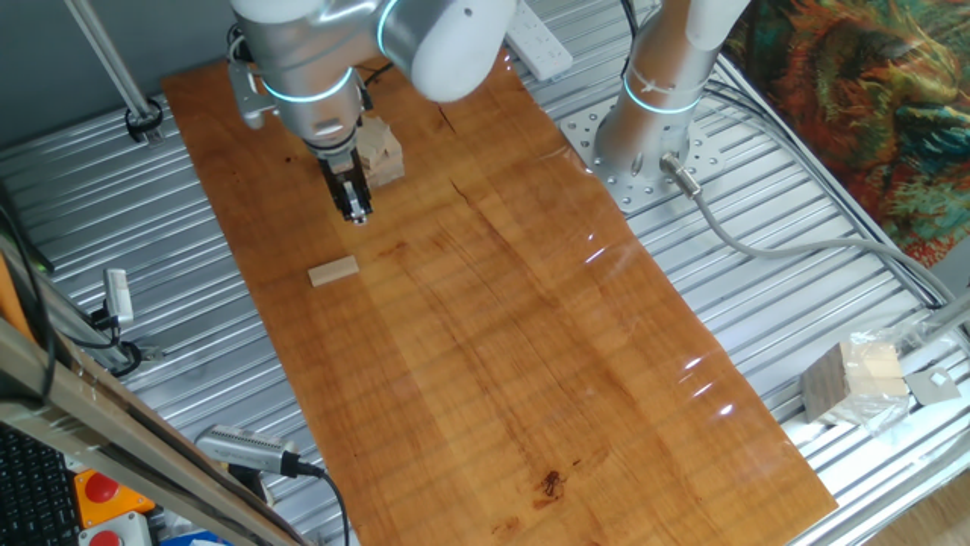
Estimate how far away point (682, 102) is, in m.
1.06
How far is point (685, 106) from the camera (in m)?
1.07
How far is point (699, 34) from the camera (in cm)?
93.1
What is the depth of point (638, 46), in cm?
103.2
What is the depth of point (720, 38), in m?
0.96
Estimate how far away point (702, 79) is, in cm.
102.8
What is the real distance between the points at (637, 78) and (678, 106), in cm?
7.7
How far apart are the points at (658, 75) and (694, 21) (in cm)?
11.8
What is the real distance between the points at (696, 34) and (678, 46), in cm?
3.6
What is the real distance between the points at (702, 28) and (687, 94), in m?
0.14
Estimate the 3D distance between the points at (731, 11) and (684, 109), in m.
0.19
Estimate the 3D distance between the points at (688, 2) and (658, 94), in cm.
17.8
